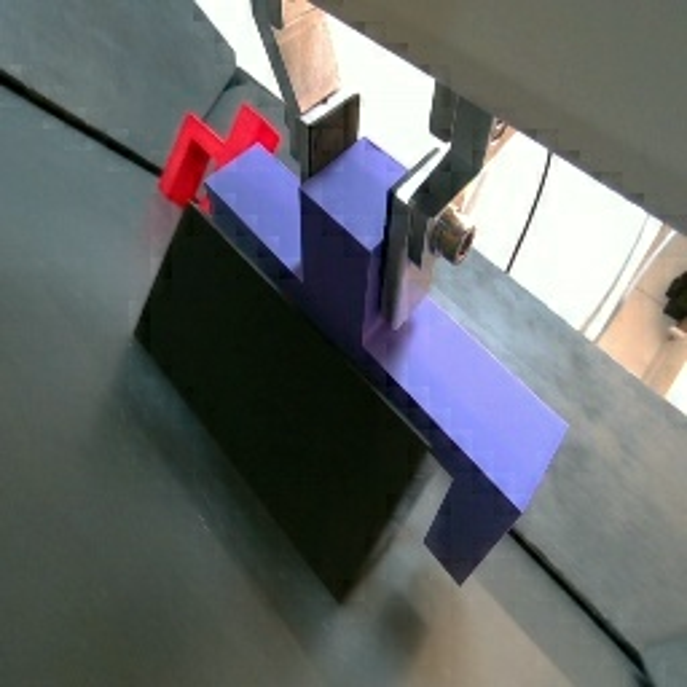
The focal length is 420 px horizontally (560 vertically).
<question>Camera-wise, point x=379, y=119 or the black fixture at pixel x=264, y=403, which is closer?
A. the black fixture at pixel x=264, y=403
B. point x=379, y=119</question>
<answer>A</answer>
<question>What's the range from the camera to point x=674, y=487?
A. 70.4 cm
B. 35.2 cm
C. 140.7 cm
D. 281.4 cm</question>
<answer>B</answer>
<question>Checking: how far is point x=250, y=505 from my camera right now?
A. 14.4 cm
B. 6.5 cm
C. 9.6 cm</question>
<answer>A</answer>
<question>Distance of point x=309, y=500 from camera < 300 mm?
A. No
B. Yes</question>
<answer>B</answer>
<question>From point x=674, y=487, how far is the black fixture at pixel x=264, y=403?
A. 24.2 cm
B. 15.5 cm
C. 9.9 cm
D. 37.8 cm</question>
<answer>D</answer>
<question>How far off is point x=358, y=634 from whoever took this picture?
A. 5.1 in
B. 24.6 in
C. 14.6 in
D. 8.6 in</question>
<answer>A</answer>
